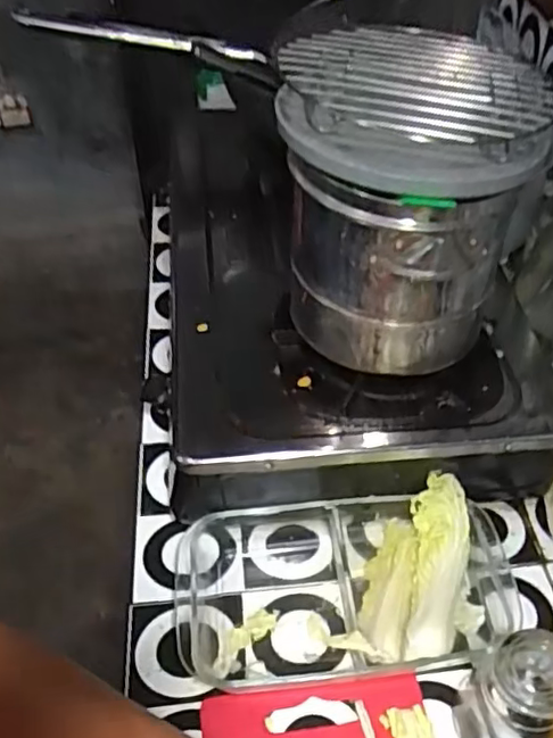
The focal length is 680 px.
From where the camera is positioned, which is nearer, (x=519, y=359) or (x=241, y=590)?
(x=241, y=590)

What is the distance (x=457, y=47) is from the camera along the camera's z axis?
59.8 centimetres

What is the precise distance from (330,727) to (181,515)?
251mm

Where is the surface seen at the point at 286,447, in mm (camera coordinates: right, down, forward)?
(10, 71, 592)

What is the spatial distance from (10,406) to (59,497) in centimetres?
32.6

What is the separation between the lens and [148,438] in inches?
29.63

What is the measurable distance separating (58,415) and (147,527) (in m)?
1.211

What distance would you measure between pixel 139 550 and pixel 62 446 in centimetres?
117.4

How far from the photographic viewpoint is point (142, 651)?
1.874ft

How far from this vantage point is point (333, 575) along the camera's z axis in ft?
2.020

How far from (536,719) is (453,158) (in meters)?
0.426

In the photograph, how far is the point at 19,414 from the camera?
1.819 m

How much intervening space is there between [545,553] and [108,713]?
45.5 centimetres

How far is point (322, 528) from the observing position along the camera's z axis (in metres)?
0.662

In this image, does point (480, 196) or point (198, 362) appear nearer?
point (480, 196)

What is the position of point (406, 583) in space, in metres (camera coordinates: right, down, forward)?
(0.120, 0.199, 0.591)

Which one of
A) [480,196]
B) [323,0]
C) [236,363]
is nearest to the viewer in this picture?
[480,196]

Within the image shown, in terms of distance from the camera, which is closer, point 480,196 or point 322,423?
point 480,196

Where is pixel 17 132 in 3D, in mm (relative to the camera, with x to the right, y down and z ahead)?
(-638, -570, 1967)

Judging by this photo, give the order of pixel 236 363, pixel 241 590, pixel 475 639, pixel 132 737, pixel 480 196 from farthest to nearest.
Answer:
pixel 236 363
pixel 241 590
pixel 475 639
pixel 480 196
pixel 132 737

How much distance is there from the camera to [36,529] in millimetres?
1589

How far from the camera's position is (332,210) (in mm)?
531

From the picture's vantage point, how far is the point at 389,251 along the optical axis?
520mm
